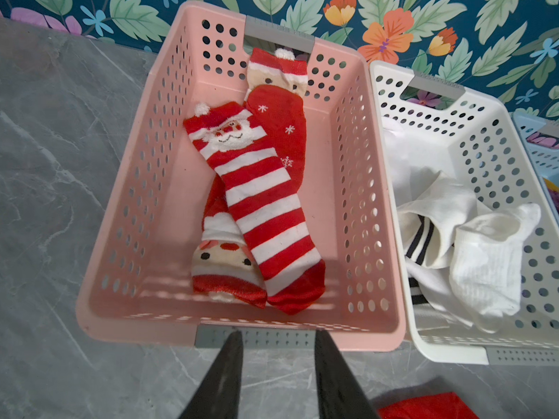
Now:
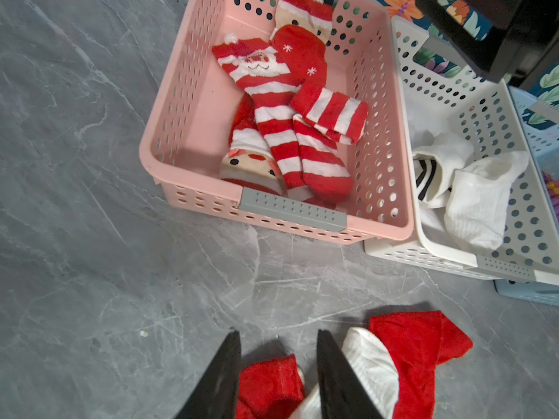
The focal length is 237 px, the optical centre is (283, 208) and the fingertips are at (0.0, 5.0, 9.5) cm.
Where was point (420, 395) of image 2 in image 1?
out of view
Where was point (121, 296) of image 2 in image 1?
out of view
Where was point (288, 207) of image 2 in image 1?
[252, 341]
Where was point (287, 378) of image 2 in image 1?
out of view
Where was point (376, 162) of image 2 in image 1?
[363, 233]
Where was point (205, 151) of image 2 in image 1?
[177, 241]
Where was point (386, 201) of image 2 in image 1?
[376, 288]
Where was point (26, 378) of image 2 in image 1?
out of view
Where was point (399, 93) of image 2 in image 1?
[381, 152]
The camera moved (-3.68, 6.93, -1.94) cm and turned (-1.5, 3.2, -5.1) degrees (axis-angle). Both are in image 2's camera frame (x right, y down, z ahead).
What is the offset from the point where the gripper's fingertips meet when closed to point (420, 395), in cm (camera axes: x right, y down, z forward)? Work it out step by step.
Match in image 1: out of view, so can't triangulate
Depth ≈ 22.7 cm
Right of the camera ≈ 13.3 cm
Down from the camera ≈ 16.8 cm
Offset = (right, down, depth) - fingertips = (13.3, 16.8, 22.7) - (0.0, 5.0, 9.5) = (13.3, 11.8, 13.2) cm
Between the fingers? no
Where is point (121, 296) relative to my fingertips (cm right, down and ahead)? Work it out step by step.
Match in image 1: out of view, so can't triangulate
Depth ≈ 18.4 cm
Right of the camera ≈ -12.6 cm
Down from the camera ≈ 6.4 cm
Offset = (right, down, depth) - fingertips = (-12.6, 6.4, 18.4) - (0.0, 5.0, 9.5) = (-12.6, 1.4, 8.9) cm
Between the fingers? no
